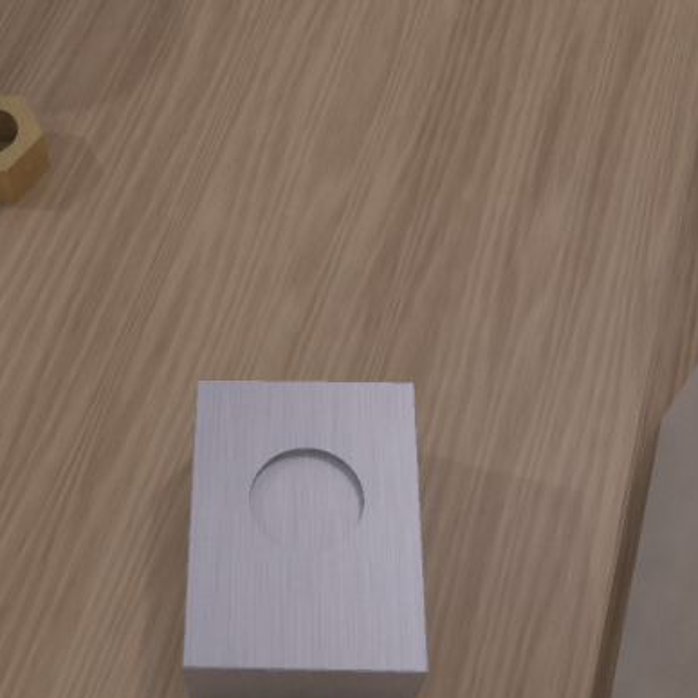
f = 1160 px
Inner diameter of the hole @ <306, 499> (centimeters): 3.5
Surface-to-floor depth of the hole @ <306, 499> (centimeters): 0.3
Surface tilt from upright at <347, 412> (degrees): 90
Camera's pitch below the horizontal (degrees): 58
